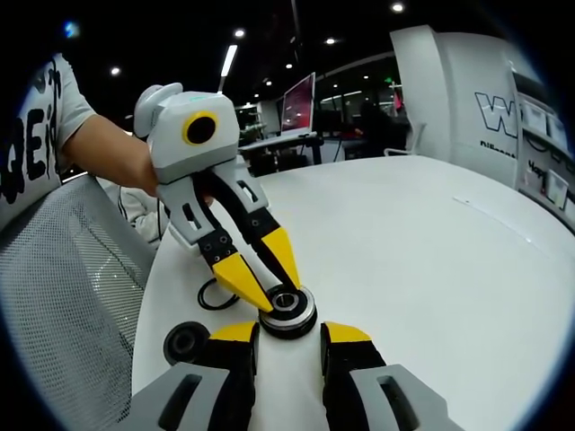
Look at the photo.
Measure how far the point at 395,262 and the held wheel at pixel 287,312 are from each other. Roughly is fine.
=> Around 125 mm.
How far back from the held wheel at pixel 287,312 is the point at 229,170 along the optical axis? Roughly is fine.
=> Around 37 mm.
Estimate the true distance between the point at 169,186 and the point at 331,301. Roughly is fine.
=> Around 164 mm.
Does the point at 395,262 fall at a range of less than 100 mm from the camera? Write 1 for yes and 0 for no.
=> 0
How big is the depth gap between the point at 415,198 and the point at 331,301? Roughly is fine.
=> Around 160 mm.
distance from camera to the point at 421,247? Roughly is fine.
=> Around 186 mm.
